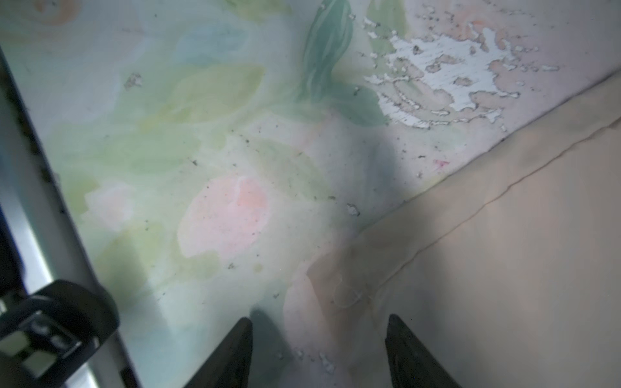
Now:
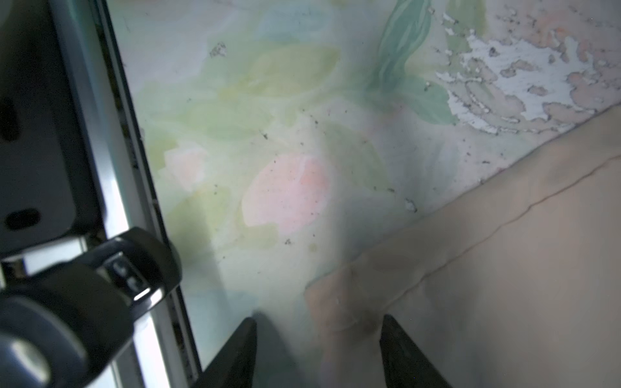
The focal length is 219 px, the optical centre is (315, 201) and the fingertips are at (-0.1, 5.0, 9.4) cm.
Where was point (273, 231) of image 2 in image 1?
[213, 258]
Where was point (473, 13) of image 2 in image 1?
[393, 15]
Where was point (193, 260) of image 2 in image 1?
[130, 302]
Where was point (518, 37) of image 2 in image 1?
[439, 33]
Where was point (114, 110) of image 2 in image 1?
[27, 155]
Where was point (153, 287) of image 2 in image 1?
[83, 341]
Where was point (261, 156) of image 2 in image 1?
[192, 184]
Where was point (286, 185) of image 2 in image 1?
[222, 209]
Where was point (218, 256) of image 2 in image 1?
[158, 293]
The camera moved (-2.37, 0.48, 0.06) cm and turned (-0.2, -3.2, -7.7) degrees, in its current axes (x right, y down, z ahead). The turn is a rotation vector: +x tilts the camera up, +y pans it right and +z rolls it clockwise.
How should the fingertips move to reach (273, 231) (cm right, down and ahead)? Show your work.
In image 1: (213, 258)
Lens distortion: small
With the camera's turn undone = (213, 258) rotated by (0.2, 3.2, 7.7) degrees = (221, 243)
Parallax in x = 221 − 273 = -52 px
Pixels from centre = 221 − 315 = -94 px
Depth = (focal length × move right − pixels from centre × move ahead) ÷ parallax = (219 × (-2.37) − (-94) × 0.06) ÷ (-52) = (-519.03 − (-5.64)) ÷ (-52) = -513.39 ÷ (-52) = 9.9 cm
Right of the camera = (x − centre x) × depth ÷ focal length = (273 − 315) × 9.9 ÷ 219 = -1.9 cm
Down from the camera = (y − centre y) × depth ÷ focal length = (231 − 201) × 9.9 ÷ 219 = 1.4 cm
From the fingertips = (right, down, depth) − fingertips = (-1.9, 1.4, 9.9) − (-0.1, 5.0, 9.4) = (-1.8, -3.6, 0.5) cm
Is that point where the fingertips would close? no
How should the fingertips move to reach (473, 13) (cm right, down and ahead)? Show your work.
In image 1: (393, 15)
Lens distortion: small
With the camera's turn undone = (393, 15) rotated by (0.2, 3.2, 7.7) degrees = (433, 22)
Parallax in x = 433 − 473 = -40 px
Pixels from centre = 433 − 315 = 118 px
Depth = (focal length × move right − pixels from centre × move ahead) ÷ parallax = (219 × (-2.37) − 118 × 0.06) ÷ (-40) = (-519.03 − 7.08) ÷ (-40) = -526.11 ÷ (-40) = 13.2 cm
Right of the camera ≈ 9.5 cm
Down from the camera ≈ -10.6 cm
From the fingertips = (right, down, depth) − fingertips = (9.5, -10.6, 13.2) − (-0.1, 5.0, 9.4) = (9.6, -15.6, 3.8) cm
Is that point where the fingertips would close? no
